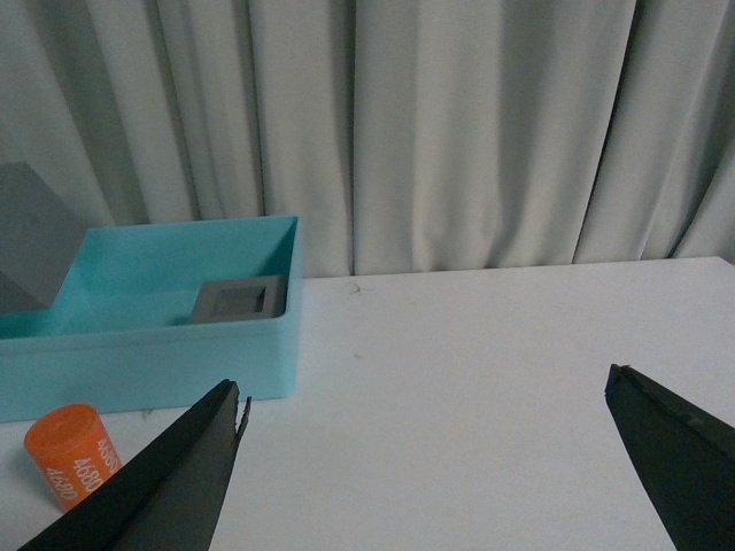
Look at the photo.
i need the depth for the point at (75,30) Answer: 0.49 m
i need the depth for the point at (362,75) Answer: 0.50 m
i need the depth for the point at (5,436) Answer: 0.44 m
i need the depth for the point at (303,419) Answer: 0.45 m
i need the depth for the point at (462,318) Answer: 0.58 m
i need the depth for the point at (387,20) Answer: 0.46 m
What's the 3D distance the point at (75,30) to the point at (362,75)? Answer: 0.32 m
